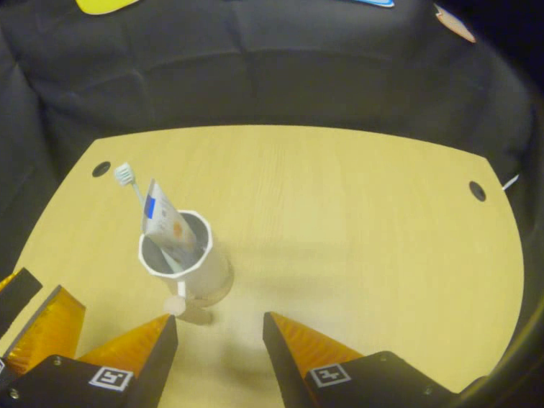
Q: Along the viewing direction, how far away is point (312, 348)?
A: Somewhere near 9.5 centimetres.
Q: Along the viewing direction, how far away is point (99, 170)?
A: Somewhere near 38.2 centimetres.
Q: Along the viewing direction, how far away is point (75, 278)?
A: Somewhere near 24.6 centimetres.
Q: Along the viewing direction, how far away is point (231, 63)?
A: Somewhere near 36.3 centimetres.
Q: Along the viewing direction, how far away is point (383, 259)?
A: Somewhere near 26.1 centimetres.
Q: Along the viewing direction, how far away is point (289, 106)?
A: Somewhere near 44.0 centimetres.
